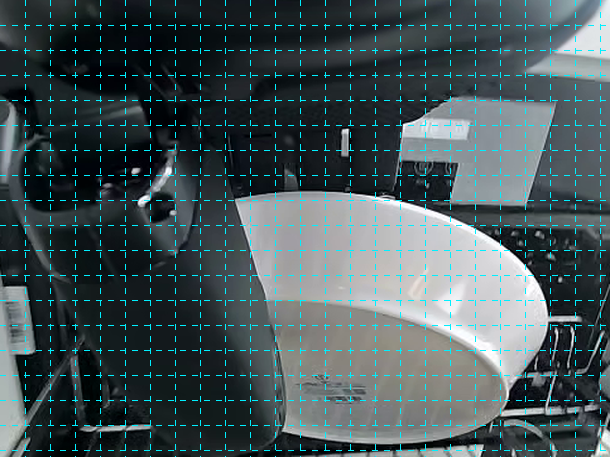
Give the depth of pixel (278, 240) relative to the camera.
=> ~4.7 inches.
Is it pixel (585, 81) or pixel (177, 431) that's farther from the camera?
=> Pixel (585, 81).
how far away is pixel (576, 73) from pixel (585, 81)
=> ~0.5 inches.
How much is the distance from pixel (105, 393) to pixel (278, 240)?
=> ~9.9 inches.
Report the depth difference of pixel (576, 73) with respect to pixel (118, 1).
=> ~9.6 inches.
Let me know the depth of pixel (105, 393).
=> ~11.0 inches.
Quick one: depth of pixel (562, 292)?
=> ~14.1 inches.
